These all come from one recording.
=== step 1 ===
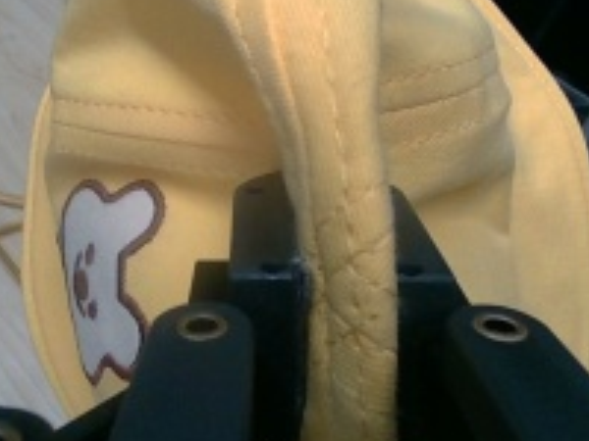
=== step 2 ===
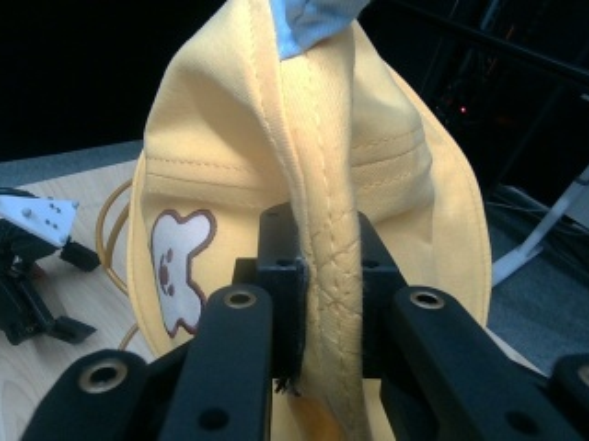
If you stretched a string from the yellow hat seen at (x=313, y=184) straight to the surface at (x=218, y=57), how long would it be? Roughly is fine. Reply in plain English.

It's about 4 cm.

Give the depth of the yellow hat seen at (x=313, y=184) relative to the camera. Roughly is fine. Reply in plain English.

That's 8 cm.

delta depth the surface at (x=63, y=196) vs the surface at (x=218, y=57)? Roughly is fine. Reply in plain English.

44 cm more distance.

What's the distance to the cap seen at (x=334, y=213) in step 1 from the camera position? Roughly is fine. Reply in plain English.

Roughly 8 cm from the viewpoint.

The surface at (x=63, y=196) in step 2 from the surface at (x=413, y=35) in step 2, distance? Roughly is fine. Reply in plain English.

I'd say 115 cm.

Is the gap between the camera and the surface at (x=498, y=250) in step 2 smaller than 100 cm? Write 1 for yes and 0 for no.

0

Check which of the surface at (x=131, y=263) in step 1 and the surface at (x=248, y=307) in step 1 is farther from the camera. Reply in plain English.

The farther one is the surface at (x=131, y=263) in step 1.

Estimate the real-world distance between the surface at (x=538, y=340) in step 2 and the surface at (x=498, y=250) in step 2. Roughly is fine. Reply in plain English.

roughly 42 cm

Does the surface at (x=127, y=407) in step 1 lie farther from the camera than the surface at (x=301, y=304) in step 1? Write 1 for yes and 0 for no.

0

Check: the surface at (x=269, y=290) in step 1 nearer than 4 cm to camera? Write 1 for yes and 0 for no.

0

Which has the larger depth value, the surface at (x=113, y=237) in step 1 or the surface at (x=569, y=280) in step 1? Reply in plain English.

The surface at (x=569, y=280) in step 1, I'd say.

